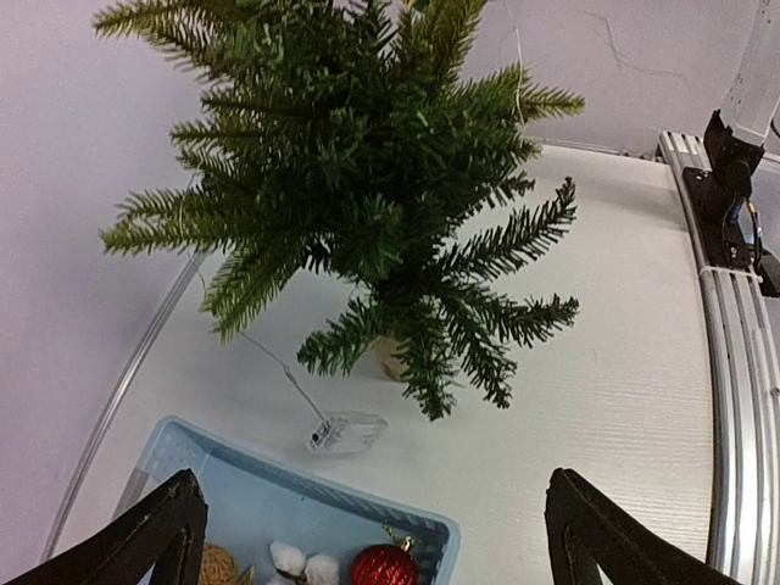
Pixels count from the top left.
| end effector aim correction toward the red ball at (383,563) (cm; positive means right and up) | [0.4, -23.2] |
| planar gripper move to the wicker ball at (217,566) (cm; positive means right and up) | [-14.6, -26.9] |
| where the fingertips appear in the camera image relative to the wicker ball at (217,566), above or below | above |
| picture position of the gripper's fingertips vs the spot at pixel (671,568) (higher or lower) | higher |
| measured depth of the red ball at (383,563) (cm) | 28.0 |
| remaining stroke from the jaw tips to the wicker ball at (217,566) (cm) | 9.8 |
